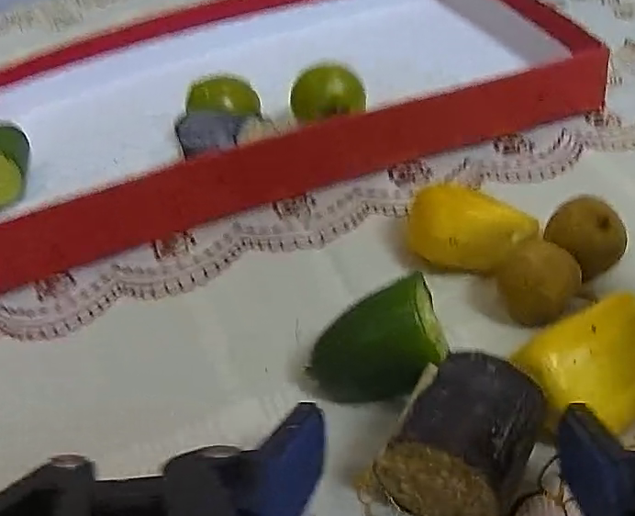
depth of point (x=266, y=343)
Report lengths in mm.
Around 226 millimetres.

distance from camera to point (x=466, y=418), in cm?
Around 14.8 centimetres.

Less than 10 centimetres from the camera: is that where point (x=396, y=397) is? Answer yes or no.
No.

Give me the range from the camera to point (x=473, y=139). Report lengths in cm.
Around 29.9 centimetres.

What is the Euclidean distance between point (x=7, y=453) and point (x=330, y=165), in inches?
Around 6.6 inches.

